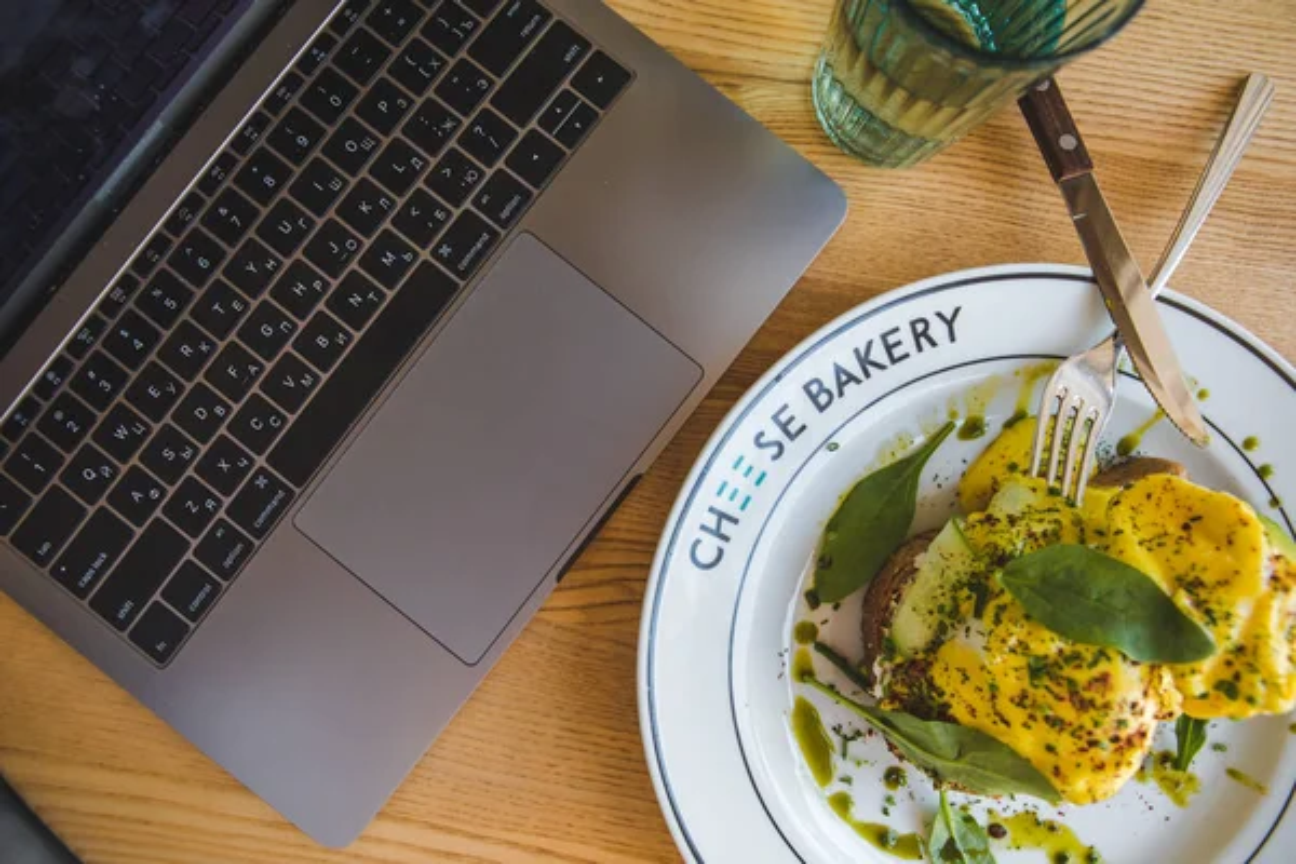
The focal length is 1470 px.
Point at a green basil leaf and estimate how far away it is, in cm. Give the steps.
Position in the image: (953, 752)
Opposite edges: (806, 683), (1059, 798)
Span in pixels = √((1059 − 806)² + (798 − 683)²) = 278 px
Real span ≈ 9.6 cm
Depth = focal length × real span ÷ span in pixels = 1470 × 9.6 ÷ 278 = 50.8 cm
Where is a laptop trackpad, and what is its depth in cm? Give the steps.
Position in the image: (500, 448)
Opposite edges: (383, 595), (612, 301)
Span in pixels = √((612 − 383)² + (595 − 301)²) = 373 px
Real span ≈ 13.3 cm
Depth = focal length × real span ÷ span in pixels = 1470 × 13.3 ÷ 373 = 52.4 cm
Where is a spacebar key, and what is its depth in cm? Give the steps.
Position in the image: (361, 374)
Opposite edges: (284, 478), (441, 273)
Span in pixels = √((441 − 284)² + (478 − 273)²) = 258 px
Real span ≈ 9.2 cm
Depth = focal length × real span ÷ span in pixels = 1470 × 9.2 ÷ 258 = 52.4 cm
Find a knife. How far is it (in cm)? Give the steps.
Position in the image: (1109, 255)
Opposite edges: (1035, 87), (1199, 446)
Span in pixels = √((1199 − 1035)² + (446 − 87)²) = 395 px
Real span ≈ 14.4 cm
Depth = focal length × real span ÷ span in pixels = 1470 × 14.4 ÷ 395 = 53.6 cm
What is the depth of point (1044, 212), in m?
0.55
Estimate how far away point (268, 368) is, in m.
0.52
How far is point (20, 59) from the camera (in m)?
0.48
